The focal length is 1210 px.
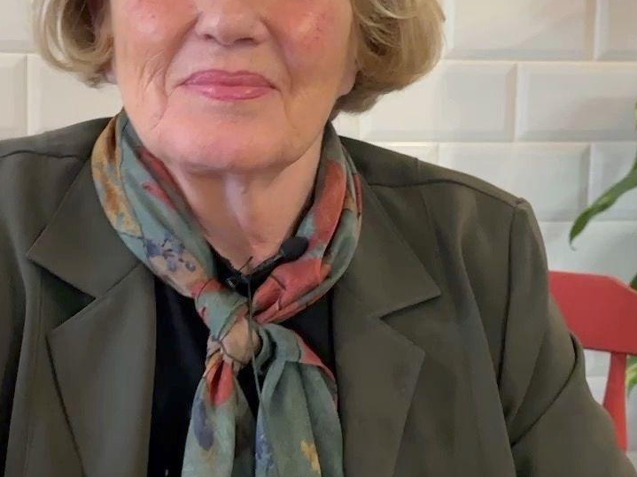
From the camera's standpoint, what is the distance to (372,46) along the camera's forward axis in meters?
1.18

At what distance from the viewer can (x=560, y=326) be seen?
1153mm

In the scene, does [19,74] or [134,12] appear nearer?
[134,12]

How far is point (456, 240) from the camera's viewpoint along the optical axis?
3.72ft

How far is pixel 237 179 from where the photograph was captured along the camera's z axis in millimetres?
1086

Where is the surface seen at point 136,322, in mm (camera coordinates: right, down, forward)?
(-153, 70, 1011)

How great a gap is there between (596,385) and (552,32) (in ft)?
1.84

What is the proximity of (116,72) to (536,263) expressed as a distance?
0.43 metres

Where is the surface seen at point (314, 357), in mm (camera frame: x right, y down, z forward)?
(-4, 102, 1039)

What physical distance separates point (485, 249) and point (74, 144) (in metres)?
0.39

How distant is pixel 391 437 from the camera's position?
1037 mm

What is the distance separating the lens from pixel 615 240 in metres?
1.92

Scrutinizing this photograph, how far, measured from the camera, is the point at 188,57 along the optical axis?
40.1 inches

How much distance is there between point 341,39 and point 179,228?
0.23m

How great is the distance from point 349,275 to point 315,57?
0.65ft

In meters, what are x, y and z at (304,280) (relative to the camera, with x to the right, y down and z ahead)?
(-0.01, 0.04, 1.06)

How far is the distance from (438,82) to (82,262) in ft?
2.97

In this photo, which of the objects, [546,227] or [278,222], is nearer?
[278,222]

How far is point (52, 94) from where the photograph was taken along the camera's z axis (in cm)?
169

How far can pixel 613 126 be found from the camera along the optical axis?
74.1 inches

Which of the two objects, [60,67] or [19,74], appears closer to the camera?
[60,67]
